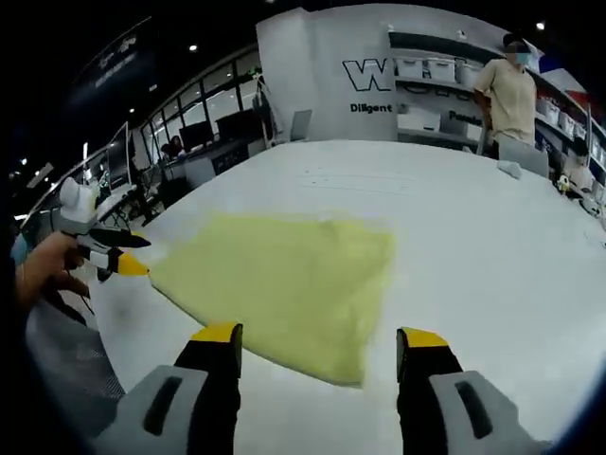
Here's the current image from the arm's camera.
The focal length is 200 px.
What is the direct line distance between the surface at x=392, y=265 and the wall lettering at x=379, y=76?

103.6 in.

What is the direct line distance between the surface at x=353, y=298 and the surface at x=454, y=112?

108.1 in.

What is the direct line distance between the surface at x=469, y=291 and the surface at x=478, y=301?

0.8 in.

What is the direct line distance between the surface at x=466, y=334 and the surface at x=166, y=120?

247.0 in.

